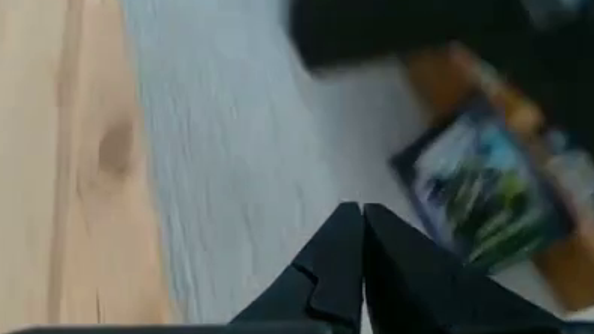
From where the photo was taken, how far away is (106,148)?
0.265 meters

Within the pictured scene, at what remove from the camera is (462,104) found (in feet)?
0.810

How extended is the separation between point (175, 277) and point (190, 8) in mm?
171

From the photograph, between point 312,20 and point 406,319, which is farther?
point 312,20

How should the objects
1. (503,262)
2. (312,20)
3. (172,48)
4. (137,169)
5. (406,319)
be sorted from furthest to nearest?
(172,48)
(137,169)
(503,262)
(312,20)
(406,319)

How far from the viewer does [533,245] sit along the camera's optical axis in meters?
0.213

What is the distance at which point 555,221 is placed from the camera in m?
0.207

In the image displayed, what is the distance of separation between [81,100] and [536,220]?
0.243 m

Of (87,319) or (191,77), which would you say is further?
(191,77)

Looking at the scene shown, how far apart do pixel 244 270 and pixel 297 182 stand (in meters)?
0.052

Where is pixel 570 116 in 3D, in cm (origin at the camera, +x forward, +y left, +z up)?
(14.3, -8.3, 1.5)

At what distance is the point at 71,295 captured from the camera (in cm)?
23.0

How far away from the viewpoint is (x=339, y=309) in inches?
2.47

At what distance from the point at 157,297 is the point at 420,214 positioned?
134 mm

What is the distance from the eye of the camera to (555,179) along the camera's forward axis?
21.3 centimetres

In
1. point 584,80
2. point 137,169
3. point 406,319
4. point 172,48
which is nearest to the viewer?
point 406,319

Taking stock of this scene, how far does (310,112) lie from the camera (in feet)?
0.909

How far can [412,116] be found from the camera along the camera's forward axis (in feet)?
0.908

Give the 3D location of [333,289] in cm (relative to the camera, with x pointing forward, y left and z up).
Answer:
(6.8, -0.5, -1.7)

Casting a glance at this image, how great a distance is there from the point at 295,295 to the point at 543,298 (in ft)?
0.689

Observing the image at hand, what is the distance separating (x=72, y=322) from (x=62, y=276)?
0.023 m

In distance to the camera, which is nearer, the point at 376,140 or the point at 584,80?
the point at 584,80

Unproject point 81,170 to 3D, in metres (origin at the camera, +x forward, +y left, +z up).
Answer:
(0.258, 0.111, -0.002)
